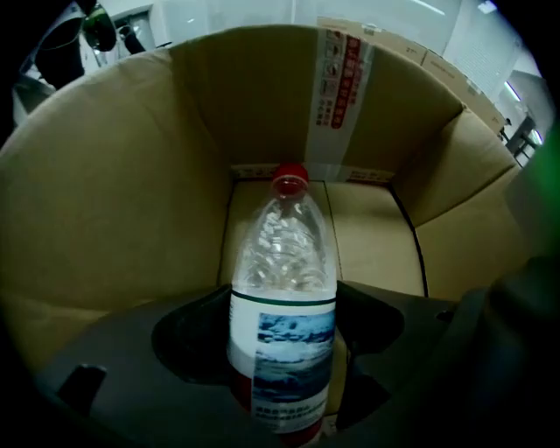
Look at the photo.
The distance from the camera to pixel (176, 285) is 7.5 centimetres.
The distance from the camera to pixel (213, 144) is 11.3 centimetres.
The distance from the camera to pixel (299, 132) is 11.1 centimetres.
